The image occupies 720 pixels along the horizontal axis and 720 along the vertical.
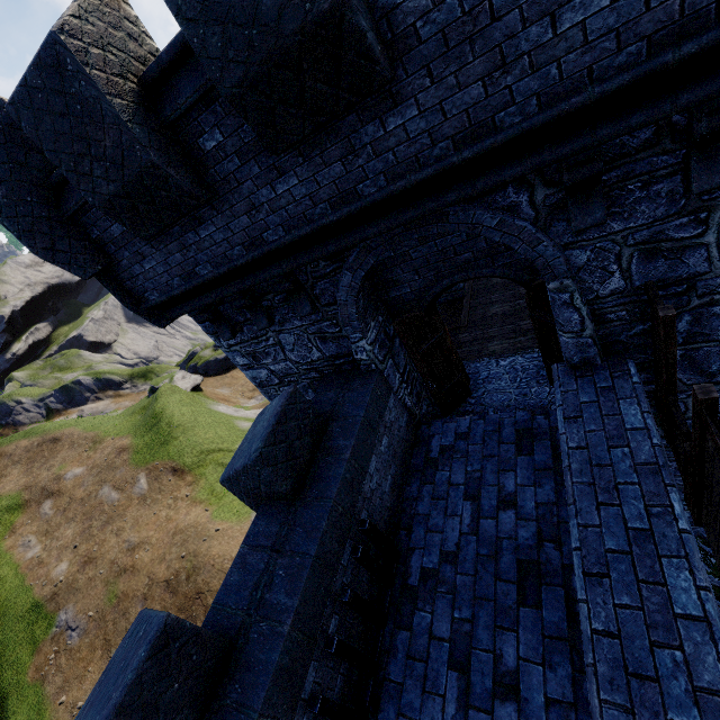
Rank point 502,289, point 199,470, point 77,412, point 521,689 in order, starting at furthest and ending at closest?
point 77,412 > point 199,470 > point 502,289 > point 521,689

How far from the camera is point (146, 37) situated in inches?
161

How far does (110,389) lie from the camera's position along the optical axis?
42.8 m

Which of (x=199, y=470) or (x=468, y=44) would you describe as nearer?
(x=468, y=44)

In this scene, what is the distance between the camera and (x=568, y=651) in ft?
12.7

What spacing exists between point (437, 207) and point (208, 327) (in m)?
5.16

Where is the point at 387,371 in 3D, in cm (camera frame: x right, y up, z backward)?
(50, -22, -656)

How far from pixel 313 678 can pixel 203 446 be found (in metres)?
26.3

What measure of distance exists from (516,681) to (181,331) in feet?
283

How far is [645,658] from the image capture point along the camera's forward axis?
2.87 m

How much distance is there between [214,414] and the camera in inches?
1264

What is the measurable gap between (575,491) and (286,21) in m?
5.16

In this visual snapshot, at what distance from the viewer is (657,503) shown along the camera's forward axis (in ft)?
11.7

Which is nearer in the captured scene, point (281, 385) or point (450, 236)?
point (450, 236)

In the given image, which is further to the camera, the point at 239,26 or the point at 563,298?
the point at 563,298

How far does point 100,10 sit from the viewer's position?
3688 mm

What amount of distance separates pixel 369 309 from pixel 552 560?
447 cm

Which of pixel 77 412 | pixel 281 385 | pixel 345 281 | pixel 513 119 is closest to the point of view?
pixel 513 119

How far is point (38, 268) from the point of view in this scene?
62.3 metres

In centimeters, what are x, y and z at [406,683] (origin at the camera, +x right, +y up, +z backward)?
(56, -389, -432)

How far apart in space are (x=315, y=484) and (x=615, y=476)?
11.9 ft

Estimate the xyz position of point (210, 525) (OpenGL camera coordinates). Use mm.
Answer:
(-8773, -9766, -21188)

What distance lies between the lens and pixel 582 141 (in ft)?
10.5
